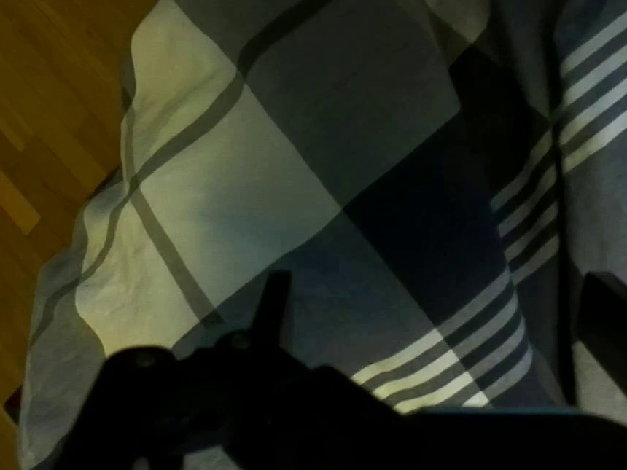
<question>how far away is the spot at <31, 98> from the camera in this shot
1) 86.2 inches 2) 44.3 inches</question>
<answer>2) 44.3 inches</answer>
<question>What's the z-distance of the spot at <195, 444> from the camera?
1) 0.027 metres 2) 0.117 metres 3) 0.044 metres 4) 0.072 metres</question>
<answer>2) 0.117 metres</answer>
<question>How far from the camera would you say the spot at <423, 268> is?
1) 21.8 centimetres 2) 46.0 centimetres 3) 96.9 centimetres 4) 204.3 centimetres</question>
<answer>1) 21.8 centimetres</answer>
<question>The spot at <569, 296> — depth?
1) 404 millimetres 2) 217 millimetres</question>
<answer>2) 217 millimetres</answer>
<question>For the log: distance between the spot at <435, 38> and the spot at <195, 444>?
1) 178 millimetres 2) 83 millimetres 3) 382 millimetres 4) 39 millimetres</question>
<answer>1) 178 millimetres</answer>
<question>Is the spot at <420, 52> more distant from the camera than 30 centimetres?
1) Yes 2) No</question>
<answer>2) No</answer>
